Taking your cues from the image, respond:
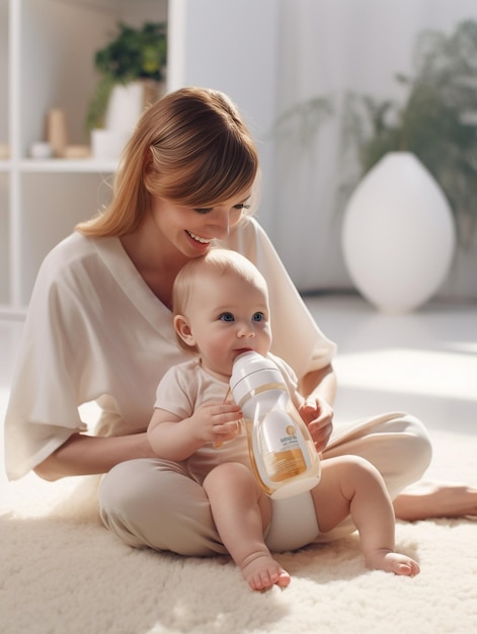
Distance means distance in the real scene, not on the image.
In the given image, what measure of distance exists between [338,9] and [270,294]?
8.62ft

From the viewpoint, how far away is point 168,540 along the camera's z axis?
1.04 metres

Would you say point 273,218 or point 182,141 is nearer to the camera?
point 182,141

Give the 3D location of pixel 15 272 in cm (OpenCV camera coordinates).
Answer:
(-77, -15, 313)

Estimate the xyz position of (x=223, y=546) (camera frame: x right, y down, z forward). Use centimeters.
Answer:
(-2, 26, 105)

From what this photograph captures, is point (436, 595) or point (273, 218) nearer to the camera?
point (436, 595)

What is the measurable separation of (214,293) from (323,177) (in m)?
2.87

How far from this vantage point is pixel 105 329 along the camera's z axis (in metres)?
1.21

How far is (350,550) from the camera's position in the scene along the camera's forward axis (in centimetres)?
109

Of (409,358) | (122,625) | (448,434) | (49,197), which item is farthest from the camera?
(49,197)

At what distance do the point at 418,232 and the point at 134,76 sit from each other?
118cm

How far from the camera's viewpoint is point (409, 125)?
11.7 feet

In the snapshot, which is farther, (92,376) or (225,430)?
(92,376)

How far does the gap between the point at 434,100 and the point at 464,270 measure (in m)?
0.68

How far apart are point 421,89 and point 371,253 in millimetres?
693

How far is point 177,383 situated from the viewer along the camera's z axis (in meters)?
1.08

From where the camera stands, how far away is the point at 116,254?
1.24m

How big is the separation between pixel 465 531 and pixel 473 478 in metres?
0.26

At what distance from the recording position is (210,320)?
1060mm

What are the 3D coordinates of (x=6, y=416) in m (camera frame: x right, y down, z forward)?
(-0.30, 0.13, 1.17)

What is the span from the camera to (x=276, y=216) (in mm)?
3891

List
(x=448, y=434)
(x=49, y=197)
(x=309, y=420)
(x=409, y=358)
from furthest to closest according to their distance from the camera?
(x=49, y=197)
(x=409, y=358)
(x=448, y=434)
(x=309, y=420)

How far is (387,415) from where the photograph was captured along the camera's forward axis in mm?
1182
